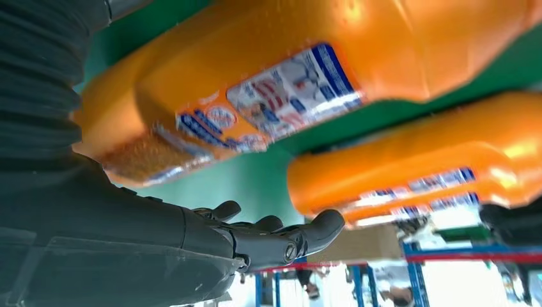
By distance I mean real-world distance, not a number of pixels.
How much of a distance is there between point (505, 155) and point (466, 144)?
2.6 centimetres

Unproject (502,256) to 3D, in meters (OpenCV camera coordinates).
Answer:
(1.355, 0.580, 1.586)

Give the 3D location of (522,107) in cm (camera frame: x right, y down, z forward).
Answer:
(19.1, -3.8, 20.6)

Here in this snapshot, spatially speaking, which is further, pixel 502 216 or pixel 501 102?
pixel 502 216

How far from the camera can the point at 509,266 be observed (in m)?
2.595

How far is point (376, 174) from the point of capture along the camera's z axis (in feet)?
0.841

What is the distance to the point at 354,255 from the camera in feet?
2.276

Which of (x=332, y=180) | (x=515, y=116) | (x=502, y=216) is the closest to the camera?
(x=515, y=116)

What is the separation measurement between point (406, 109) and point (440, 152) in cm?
4.9

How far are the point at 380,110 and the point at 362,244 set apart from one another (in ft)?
1.747

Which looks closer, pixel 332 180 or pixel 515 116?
pixel 515 116

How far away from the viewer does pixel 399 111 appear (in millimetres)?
251

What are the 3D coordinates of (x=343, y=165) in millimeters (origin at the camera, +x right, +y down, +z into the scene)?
(74, 9, 277)

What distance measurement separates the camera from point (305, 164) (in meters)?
0.313

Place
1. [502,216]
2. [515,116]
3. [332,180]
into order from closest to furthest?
1. [515,116]
2. [332,180]
3. [502,216]

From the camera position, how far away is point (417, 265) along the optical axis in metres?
1.906

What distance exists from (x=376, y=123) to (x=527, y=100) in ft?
0.368

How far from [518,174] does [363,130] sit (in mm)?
126

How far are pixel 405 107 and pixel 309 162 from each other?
11.2 centimetres

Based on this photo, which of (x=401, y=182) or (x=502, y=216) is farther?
(x=502, y=216)

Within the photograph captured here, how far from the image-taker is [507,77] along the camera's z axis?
21.0 centimetres

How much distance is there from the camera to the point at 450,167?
0.737 feet

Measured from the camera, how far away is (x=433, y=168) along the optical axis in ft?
0.757
